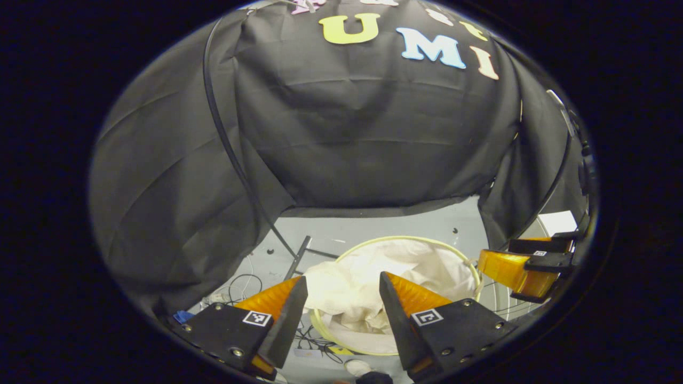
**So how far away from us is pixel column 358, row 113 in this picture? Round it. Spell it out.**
Sixty-six centimetres.

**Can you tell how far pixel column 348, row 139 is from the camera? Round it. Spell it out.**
Seventy-six centimetres.

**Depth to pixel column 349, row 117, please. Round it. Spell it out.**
Sixty-seven centimetres.

